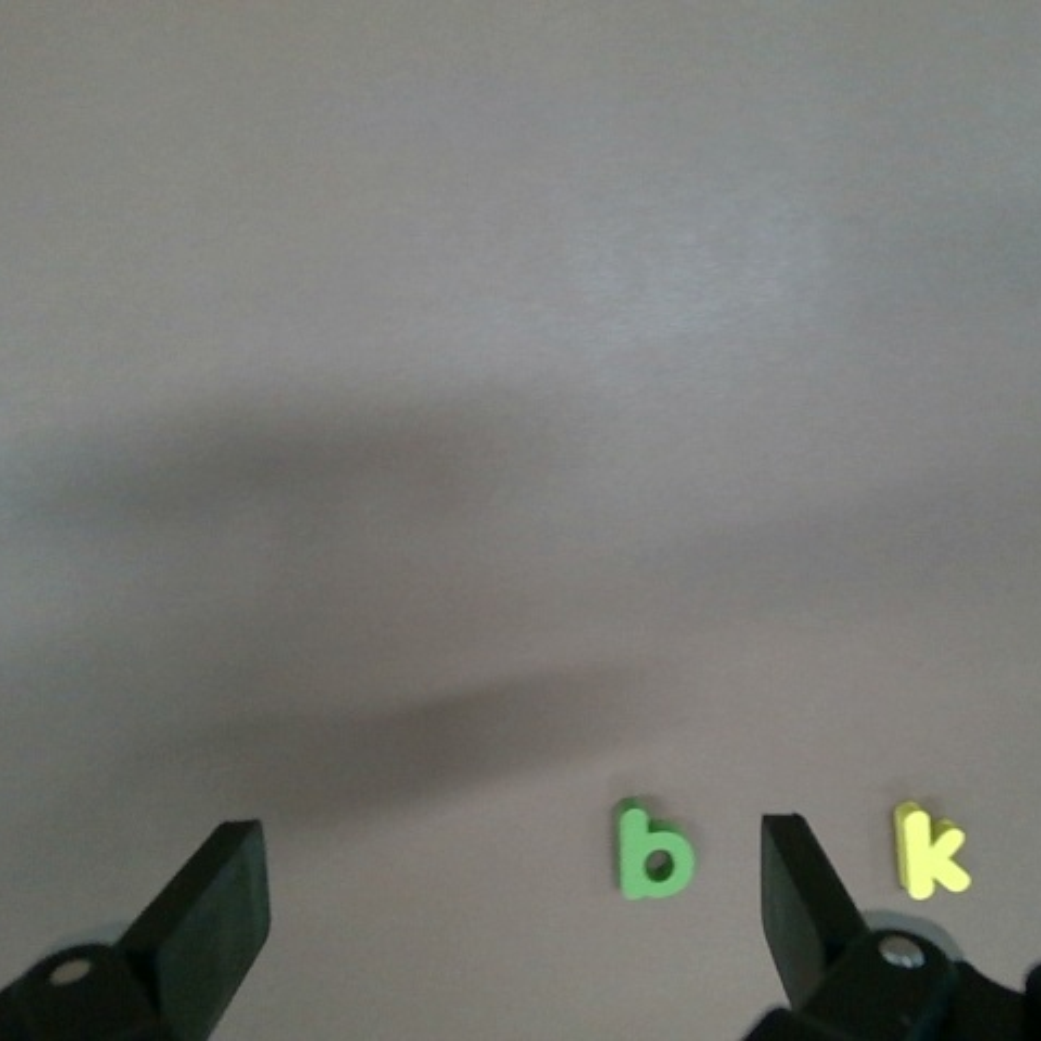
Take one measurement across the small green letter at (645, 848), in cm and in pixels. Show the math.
Real size ≈ 2.4 cm
Edges: (620, 850), (691, 847)
Size in pixels = sqrt((691 - 620)^2 + (850 - 847)^2) = 71 px
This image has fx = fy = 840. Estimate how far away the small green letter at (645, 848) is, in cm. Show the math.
Distance from the camera = focal length * real size / size in pixels = 840 * 2.4 / 71 = 28.4 cm
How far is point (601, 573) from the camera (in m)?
0.266
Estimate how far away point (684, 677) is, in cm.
27.4
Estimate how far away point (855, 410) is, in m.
0.267
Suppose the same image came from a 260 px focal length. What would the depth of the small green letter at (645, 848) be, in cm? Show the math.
Distance from the camera = focal length * real size / size in pixels = 260 * 2.4 / 71 = 8.8 cm
